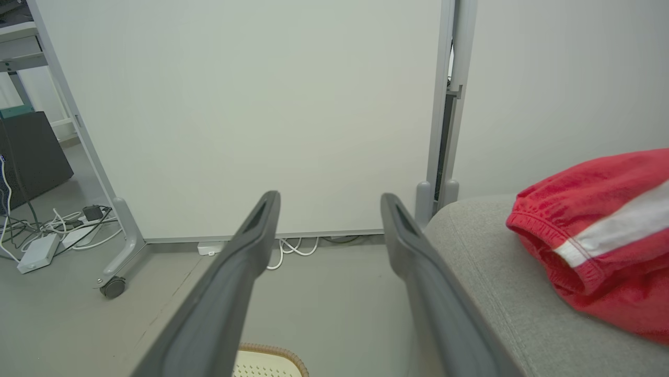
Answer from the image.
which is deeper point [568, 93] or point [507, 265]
point [568, 93]
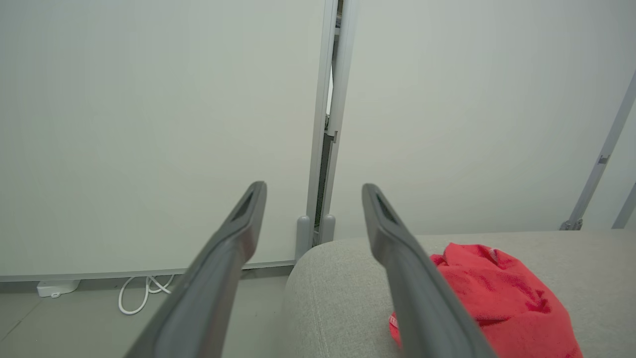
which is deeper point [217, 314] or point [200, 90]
point [200, 90]
